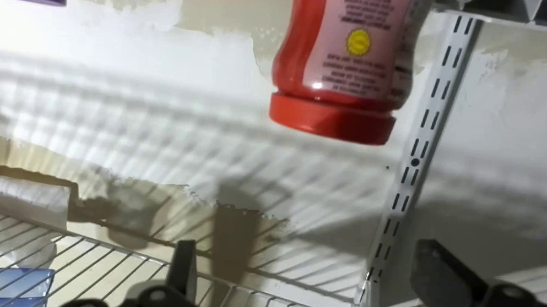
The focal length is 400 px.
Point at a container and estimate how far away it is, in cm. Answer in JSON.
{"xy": [343, 66], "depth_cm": 17.7}
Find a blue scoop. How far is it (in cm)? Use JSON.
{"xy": [12, 302], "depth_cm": 44.7}
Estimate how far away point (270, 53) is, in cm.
47.7
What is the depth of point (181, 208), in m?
0.56
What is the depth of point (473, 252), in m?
0.47
